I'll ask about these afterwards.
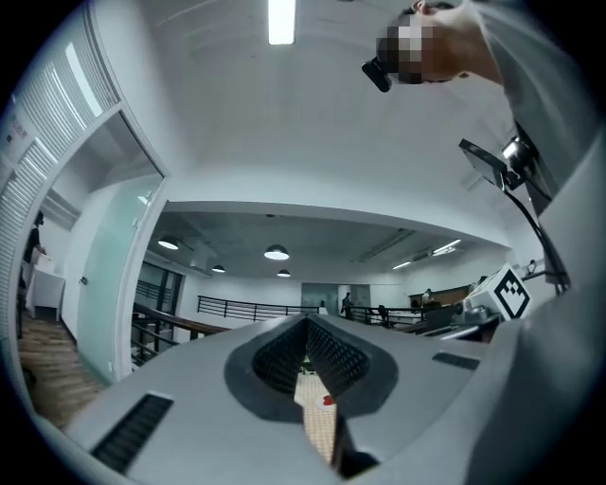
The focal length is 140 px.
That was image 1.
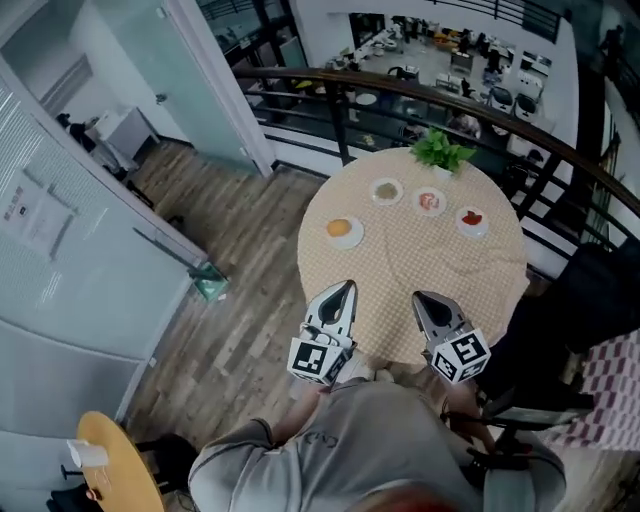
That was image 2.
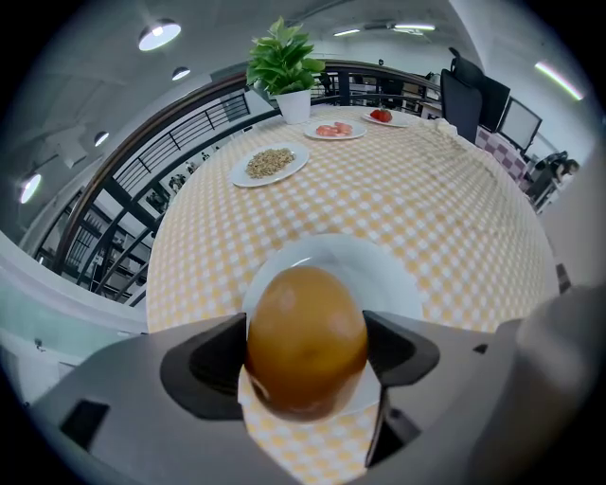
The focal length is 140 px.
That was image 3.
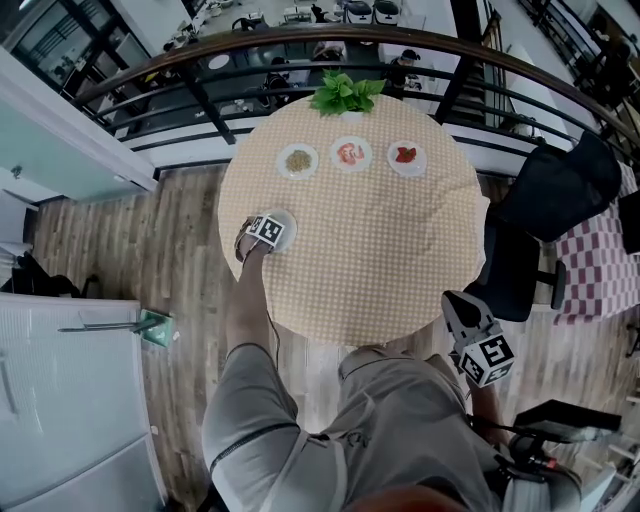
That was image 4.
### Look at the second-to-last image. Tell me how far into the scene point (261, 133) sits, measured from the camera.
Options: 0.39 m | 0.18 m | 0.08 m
0.39 m

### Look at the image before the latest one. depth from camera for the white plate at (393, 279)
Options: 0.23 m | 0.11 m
0.11 m

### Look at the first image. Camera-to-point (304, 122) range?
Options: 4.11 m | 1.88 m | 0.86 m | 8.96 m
1.88 m

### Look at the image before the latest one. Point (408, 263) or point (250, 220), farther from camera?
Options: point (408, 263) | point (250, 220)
point (250, 220)

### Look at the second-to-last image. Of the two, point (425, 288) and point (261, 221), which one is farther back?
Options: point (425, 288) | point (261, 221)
point (261, 221)

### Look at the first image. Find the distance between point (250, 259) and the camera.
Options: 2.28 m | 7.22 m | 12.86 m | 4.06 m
7.22 m

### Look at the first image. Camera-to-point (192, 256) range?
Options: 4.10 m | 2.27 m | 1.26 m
4.10 m

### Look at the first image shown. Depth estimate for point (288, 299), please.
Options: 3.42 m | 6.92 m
6.92 m

